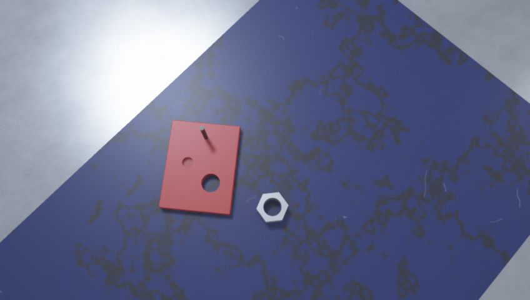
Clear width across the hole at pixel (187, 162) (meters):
0.011
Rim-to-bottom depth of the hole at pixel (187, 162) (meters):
0.004
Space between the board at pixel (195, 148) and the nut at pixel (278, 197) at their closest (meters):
0.024
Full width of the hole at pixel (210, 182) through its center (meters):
0.018
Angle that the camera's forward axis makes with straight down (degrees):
15
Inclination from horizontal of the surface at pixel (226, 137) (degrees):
0
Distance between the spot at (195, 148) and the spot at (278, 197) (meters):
0.093
